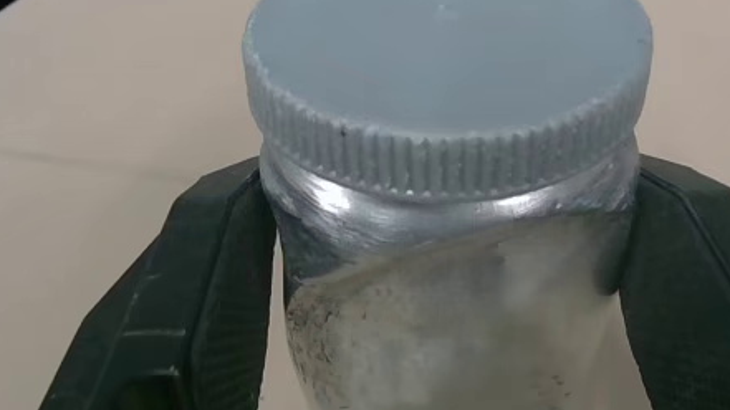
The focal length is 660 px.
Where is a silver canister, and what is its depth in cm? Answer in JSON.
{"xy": [447, 91], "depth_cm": 7.0}
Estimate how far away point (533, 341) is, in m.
0.08
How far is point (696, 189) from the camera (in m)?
0.08
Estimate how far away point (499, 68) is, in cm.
7.3
